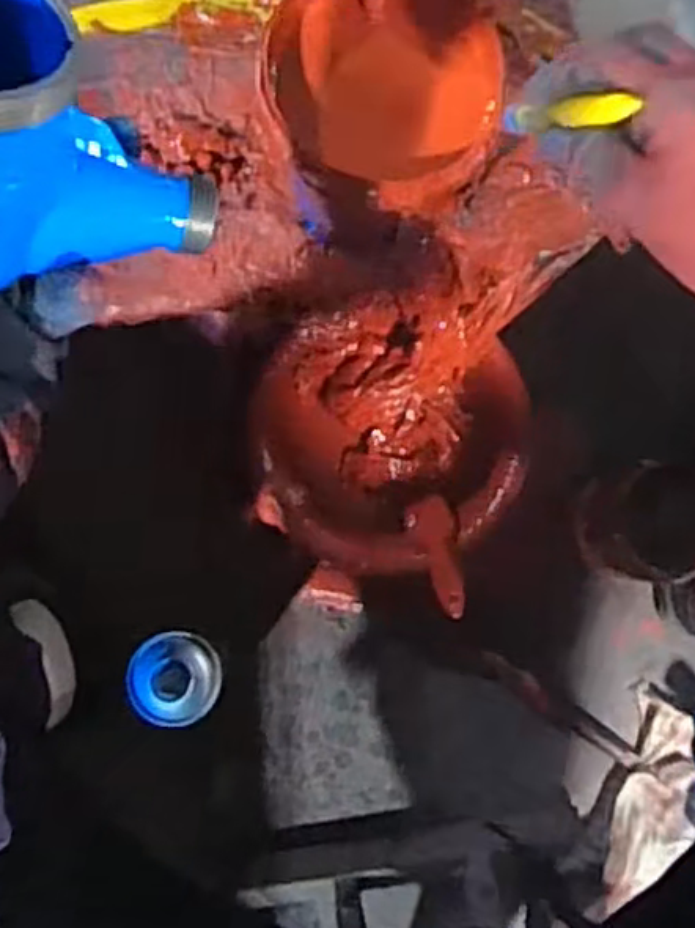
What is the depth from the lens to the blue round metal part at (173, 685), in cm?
67.2
